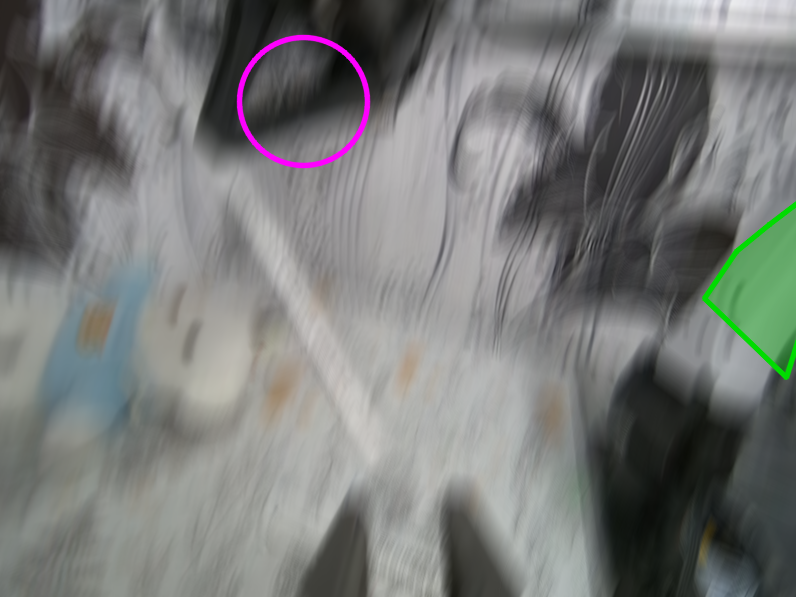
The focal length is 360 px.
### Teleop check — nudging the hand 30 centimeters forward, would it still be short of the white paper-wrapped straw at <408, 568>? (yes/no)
no

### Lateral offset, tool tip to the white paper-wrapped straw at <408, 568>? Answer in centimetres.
right: 0.5 centimeters

